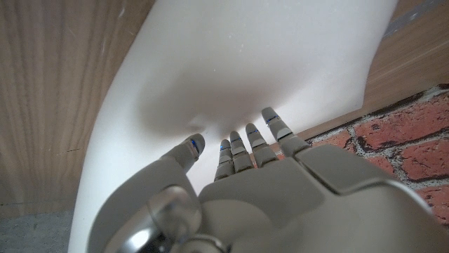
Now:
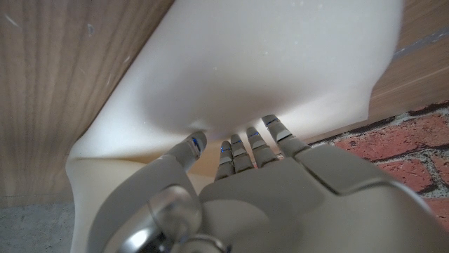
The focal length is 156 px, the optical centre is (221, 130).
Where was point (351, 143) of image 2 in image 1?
[373, 127]
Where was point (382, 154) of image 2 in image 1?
[411, 136]
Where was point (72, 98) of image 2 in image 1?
[67, 75]
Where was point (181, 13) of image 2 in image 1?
out of view
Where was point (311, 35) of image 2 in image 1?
out of view
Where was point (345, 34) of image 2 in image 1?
out of view
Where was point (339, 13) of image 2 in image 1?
out of view
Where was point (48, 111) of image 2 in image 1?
[43, 94]
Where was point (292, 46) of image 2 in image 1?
out of view
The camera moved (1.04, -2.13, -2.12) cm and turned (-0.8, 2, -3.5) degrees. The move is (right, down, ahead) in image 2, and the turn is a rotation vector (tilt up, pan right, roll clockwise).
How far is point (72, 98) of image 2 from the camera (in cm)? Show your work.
Same point in image 1: (67, 75)
Lens distortion: small, but non-square pixels can throw off triangulation
Depth by eye ≈ 13.3 cm
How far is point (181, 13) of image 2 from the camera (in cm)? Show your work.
Same point in image 1: out of view, so can't triangulate
Depth by eye ≈ 8.7 cm
